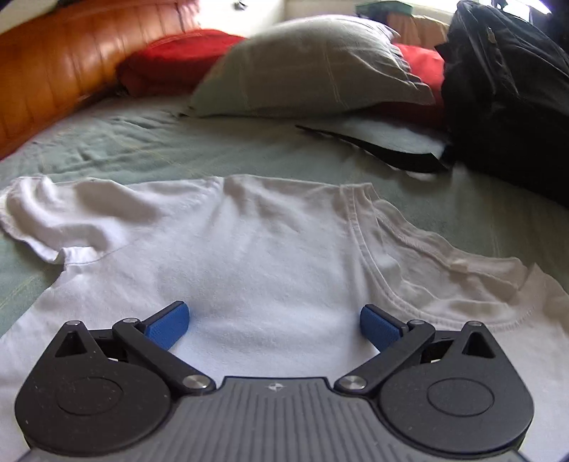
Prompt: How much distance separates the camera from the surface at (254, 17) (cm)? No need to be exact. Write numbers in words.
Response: One hundred forty-eight centimetres.

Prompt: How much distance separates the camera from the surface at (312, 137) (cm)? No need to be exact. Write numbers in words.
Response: Thirty-four centimetres.

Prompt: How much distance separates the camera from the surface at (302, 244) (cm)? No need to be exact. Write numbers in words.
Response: Eighteen centimetres.

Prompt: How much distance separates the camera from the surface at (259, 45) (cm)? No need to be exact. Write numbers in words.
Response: Forty centimetres.

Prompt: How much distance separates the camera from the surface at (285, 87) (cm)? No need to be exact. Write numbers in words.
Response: Thirty-seven centimetres.

